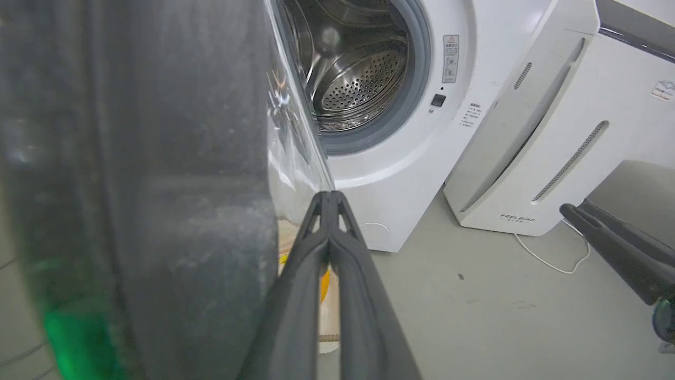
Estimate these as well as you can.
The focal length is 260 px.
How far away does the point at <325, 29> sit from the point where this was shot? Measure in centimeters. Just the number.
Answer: 73.2
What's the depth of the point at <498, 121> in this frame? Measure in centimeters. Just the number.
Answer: 82.4
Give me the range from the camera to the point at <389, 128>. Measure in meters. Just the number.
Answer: 0.524
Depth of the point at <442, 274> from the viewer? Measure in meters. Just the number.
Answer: 0.778
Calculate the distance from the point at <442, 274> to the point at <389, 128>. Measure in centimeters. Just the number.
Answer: 51.4
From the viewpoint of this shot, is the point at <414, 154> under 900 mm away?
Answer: Yes
